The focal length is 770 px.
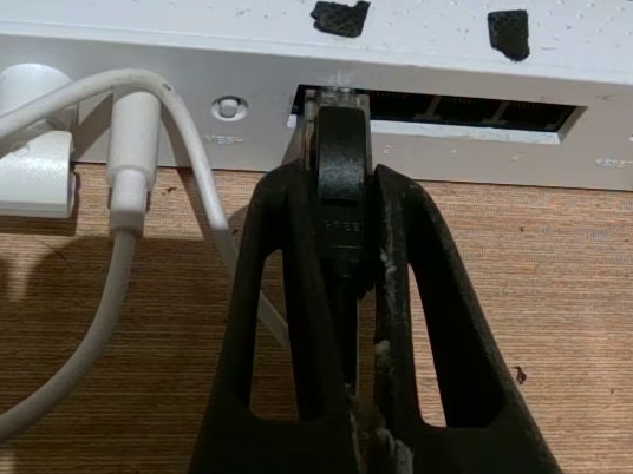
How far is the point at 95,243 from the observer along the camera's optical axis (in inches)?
5.54

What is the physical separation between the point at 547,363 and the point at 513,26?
0.065m

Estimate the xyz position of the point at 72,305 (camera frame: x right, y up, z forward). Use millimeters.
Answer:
(-43, -12, 133)

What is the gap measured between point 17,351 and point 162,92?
5.0 centimetres

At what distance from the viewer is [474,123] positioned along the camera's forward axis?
154mm

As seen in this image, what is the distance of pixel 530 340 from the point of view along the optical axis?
15.3cm

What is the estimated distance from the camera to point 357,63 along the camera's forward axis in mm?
132

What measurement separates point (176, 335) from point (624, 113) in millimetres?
95

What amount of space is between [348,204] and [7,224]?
0.066m

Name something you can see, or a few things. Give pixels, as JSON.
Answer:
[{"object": "ethernet cable", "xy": [338, 155]}]

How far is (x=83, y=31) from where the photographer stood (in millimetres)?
122

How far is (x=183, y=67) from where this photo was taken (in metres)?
0.129

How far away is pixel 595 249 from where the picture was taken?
167 millimetres

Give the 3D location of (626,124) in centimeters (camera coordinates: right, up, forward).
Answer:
(6.1, 2.2, 15.4)

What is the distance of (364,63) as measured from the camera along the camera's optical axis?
5.21 inches
